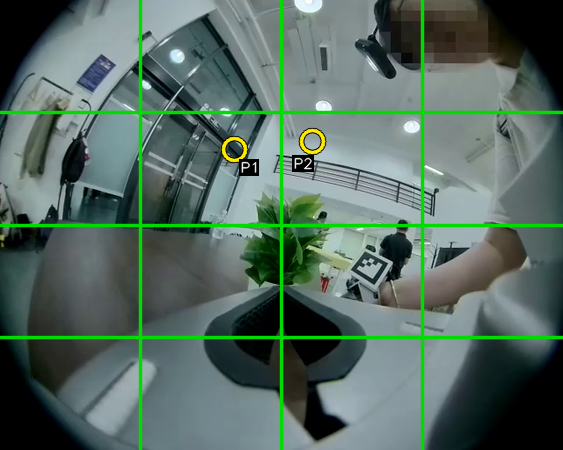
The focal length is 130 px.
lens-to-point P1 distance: 3.07 meters
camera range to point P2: 4.53 meters
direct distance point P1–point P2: 3.08 meters
